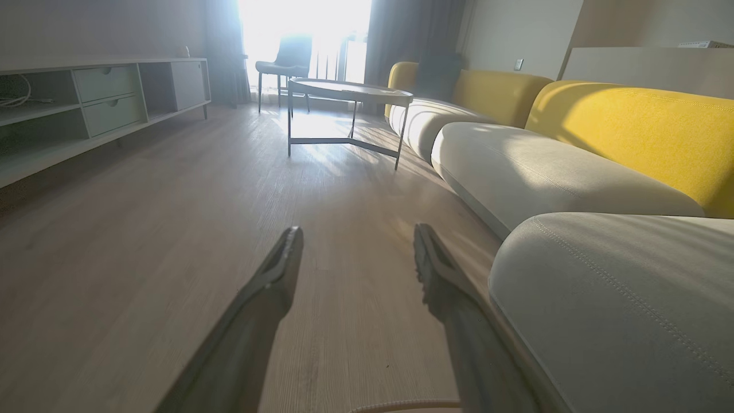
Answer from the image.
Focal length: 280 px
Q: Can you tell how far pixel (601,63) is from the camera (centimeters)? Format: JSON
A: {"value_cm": 186.7}
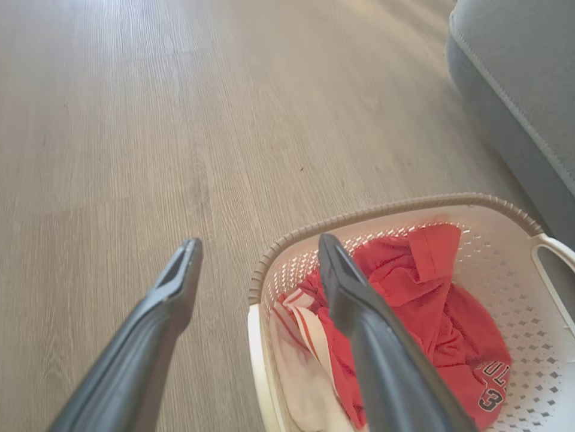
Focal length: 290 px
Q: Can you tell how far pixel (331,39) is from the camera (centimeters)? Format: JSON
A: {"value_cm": 64.6}
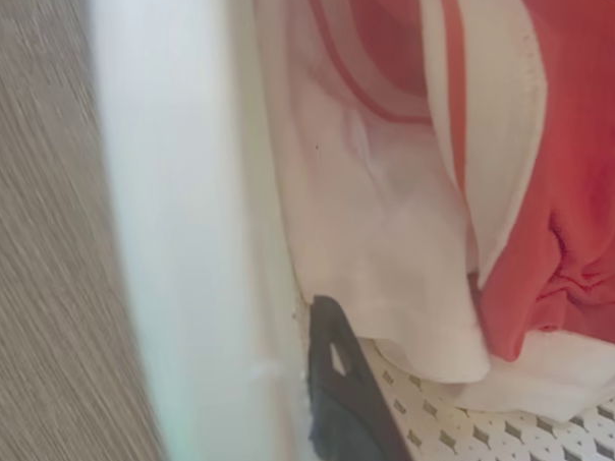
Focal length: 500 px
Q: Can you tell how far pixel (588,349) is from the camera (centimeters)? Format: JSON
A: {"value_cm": 15.5}
